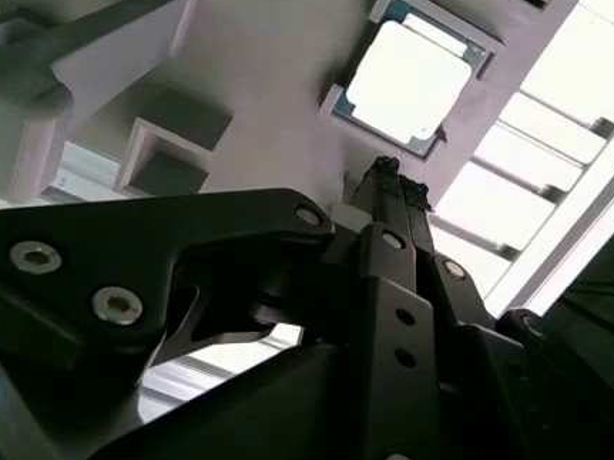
The depth at the spot at (86, 417) is 0.070 metres.
The depth at the spot at (110, 36) is 0.170 metres.
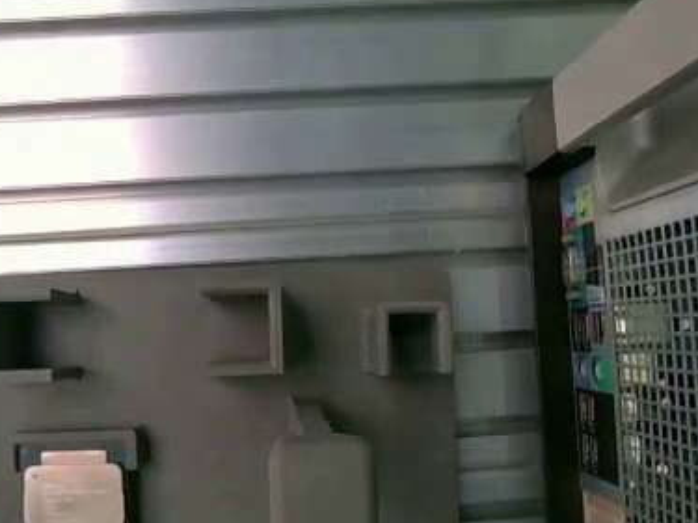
The depth at the spot at (209, 120) is 0.348 metres.
The depth at the spot at (620, 509) is 0.293 metres.
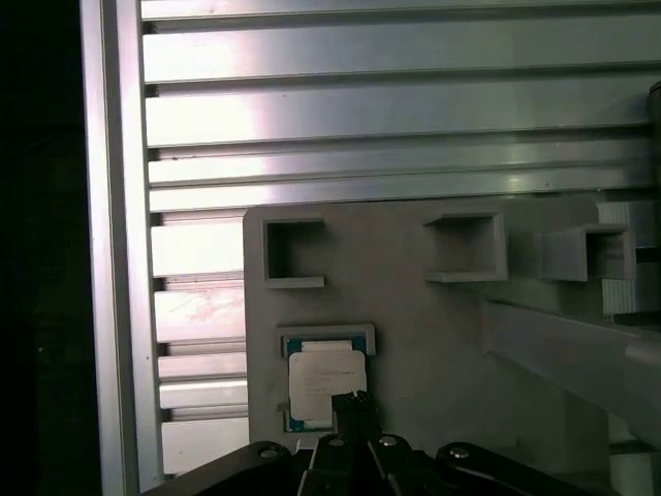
The depth at the spot at (437, 416) is 0.245 metres.
The depth at the spot at (538, 258) is 0.247 metres.
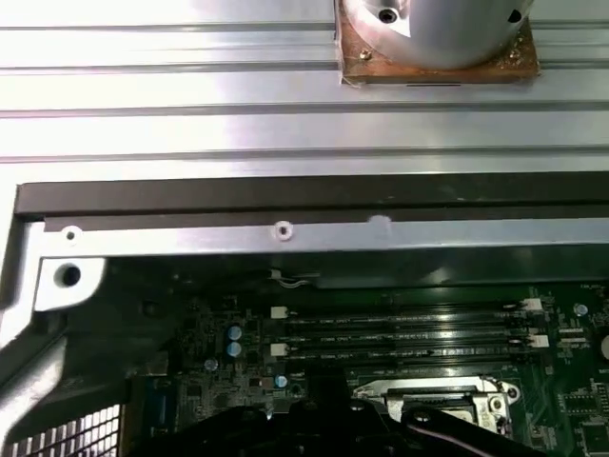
The depth at the spot at (385, 56) is 0.296 metres.
The depth at the spot at (561, 97) is 0.297 metres.
